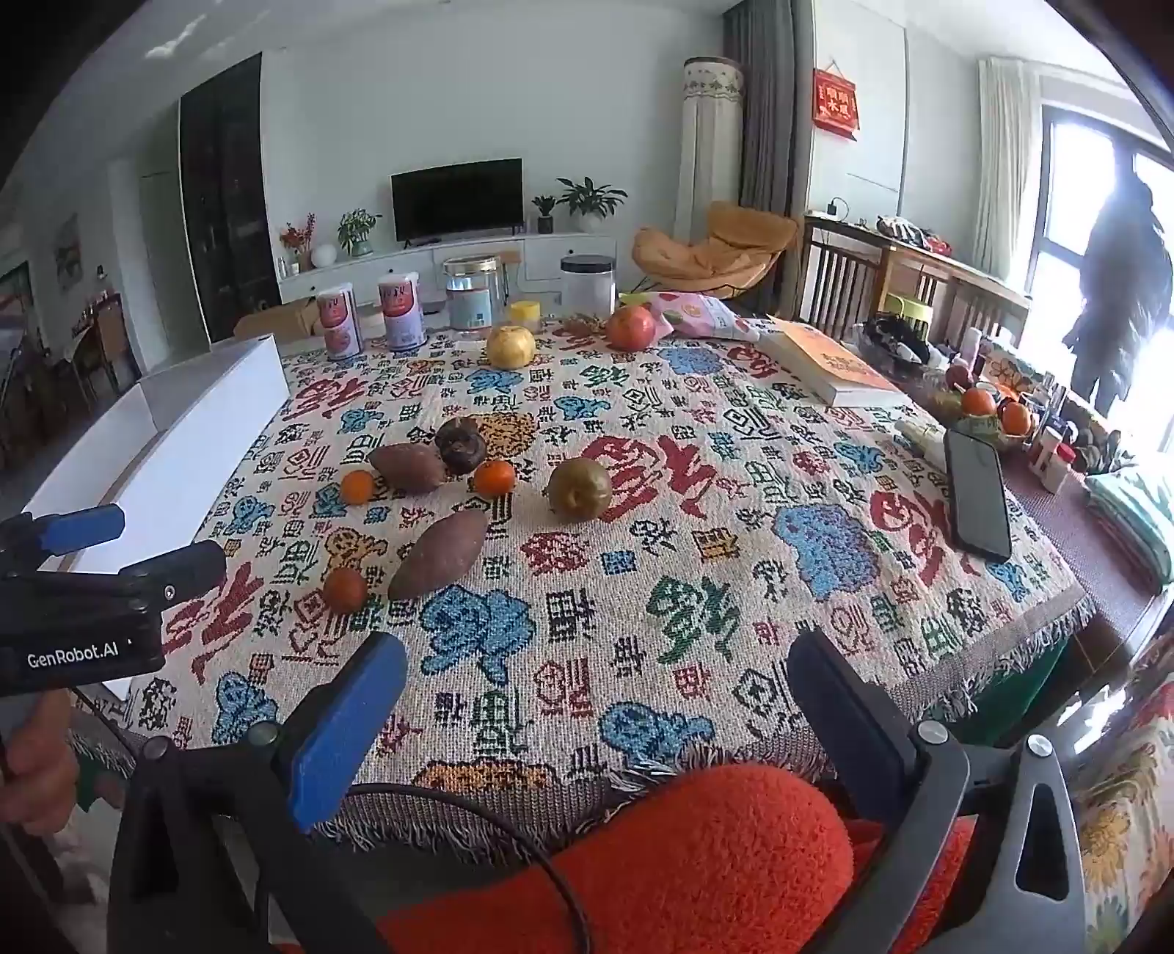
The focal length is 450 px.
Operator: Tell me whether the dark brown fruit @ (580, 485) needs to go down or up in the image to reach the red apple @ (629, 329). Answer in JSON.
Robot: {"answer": "up"}
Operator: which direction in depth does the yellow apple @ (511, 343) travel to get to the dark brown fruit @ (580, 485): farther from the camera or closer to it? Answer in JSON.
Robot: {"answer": "closer"}
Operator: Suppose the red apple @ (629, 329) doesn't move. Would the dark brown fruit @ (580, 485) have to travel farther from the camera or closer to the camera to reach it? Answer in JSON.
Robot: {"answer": "farther"}
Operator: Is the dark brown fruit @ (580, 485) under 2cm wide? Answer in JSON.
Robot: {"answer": false}
